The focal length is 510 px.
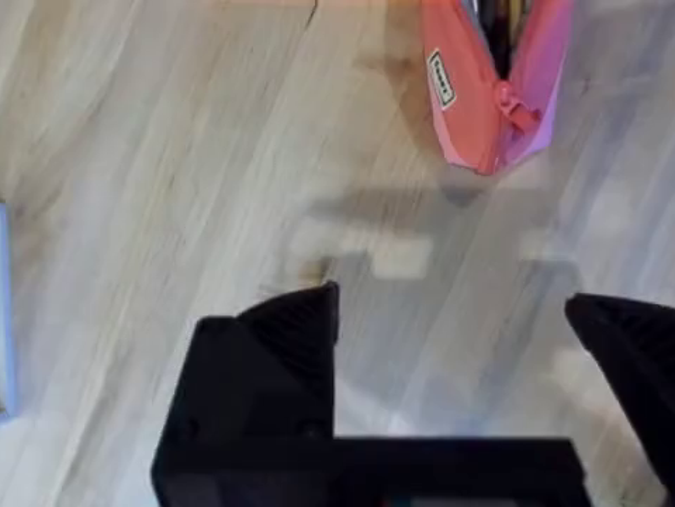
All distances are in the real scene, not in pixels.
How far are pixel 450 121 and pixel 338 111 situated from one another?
0.298 ft

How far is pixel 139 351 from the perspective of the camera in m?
0.42

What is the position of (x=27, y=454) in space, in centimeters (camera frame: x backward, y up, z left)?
(-44.0, -17.3, 26.7)

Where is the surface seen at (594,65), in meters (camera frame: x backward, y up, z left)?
(-0.369, 0.135, -0.185)

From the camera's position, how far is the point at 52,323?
17.14 inches

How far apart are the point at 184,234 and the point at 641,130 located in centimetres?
35.2

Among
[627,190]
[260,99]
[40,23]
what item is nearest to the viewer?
[627,190]

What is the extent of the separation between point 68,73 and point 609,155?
1.419ft

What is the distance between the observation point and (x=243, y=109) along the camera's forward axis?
408mm

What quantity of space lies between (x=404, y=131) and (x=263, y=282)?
16.0 cm

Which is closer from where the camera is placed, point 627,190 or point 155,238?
point 627,190

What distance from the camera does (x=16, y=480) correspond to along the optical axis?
44.2cm

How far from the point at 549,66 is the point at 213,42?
0.25 m

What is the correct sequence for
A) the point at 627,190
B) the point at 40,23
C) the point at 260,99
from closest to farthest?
the point at 627,190 < the point at 260,99 < the point at 40,23

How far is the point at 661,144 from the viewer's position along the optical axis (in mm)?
363

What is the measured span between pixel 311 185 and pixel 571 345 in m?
0.23

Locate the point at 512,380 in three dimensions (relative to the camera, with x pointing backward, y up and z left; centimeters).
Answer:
(-37.9, -9.5, -13.0)

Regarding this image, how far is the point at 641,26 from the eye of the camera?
364 millimetres

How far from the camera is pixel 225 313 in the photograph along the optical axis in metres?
0.41

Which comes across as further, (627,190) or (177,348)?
(177,348)

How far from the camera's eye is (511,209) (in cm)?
37.9

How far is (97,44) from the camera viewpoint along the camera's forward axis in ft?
1.40

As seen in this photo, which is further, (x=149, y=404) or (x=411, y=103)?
(x=149, y=404)
